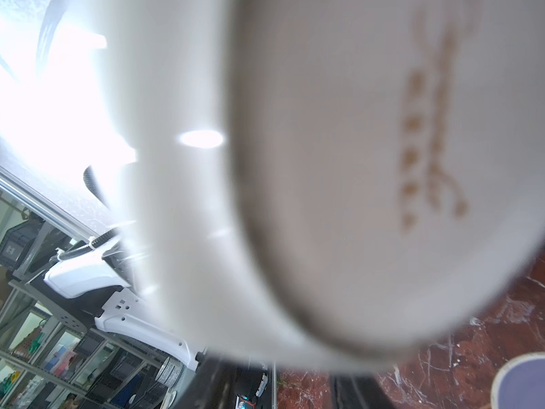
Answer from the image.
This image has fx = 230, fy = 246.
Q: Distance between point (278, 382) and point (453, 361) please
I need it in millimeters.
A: 316 mm
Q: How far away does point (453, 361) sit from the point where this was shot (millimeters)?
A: 256 mm
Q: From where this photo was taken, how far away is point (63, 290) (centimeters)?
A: 35.1 cm
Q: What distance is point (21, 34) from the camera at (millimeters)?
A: 554 mm
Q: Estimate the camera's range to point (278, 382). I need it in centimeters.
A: 44.9 cm
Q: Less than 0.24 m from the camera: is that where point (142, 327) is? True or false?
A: false
